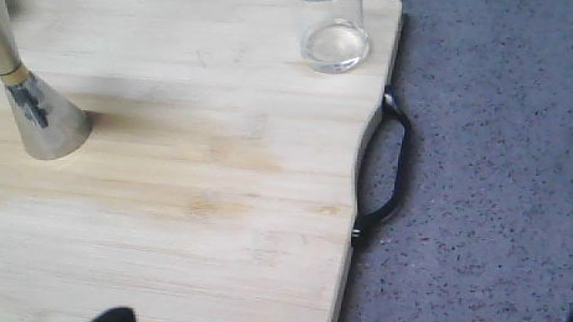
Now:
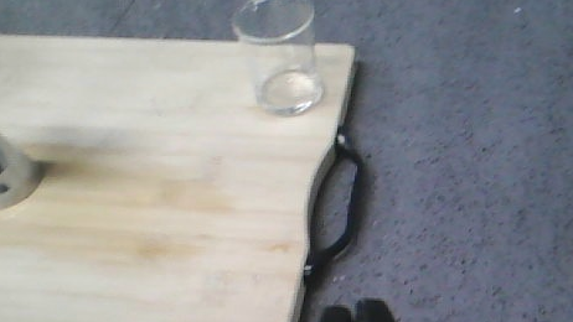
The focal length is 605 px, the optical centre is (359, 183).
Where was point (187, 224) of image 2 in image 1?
[236, 182]
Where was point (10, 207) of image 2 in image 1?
[62, 157]
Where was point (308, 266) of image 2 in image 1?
[356, 230]
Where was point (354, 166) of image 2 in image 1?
[401, 127]
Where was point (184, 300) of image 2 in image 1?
[234, 259]
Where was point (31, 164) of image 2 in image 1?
[80, 114]
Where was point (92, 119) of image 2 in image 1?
[137, 70]
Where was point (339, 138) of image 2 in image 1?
[386, 97]
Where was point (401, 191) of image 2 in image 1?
[449, 154]
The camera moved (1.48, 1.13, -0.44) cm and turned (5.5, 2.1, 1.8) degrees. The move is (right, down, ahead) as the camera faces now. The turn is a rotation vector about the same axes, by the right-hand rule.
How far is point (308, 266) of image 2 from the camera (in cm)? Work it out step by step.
Match in image 1: (356, 230)
Lens distortion: small
With the camera's turn undone = (356, 230) rotated by (-5.5, -2.1, -1.8) degrees = (336, 290)
Parallax in x = 336 - 308 = 28 px
Pixels from centre = 336 - 359 = -23 px
Depth = (focal length × move right - pixels from centre × move ahead) / parallax = (605 × 1.48 - (-23) × (-0.44)) / 28 = (895.4 - 10.12) / 28 = 885.28 / 28 = 31.6 cm
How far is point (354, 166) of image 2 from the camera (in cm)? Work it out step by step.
Match in image 1: (401, 127)
Lens distortion: small
With the camera's turn undone = (401, 127) rotated by (-5.5, -2.1, -1.8) degrees = (378, 184)
Parallax in x = 378 - 354 = 24 px
Pixels from centre = 378 - 359 = 19 px
Depth = (focal length × move right - pixels from centre × move ahead) / parallax = (605 × 1.48 - 19 × (-0.44)) / 24 = (895.4 - (-8.36)) / 24 = 903.76 / 24 = 37.7 cm
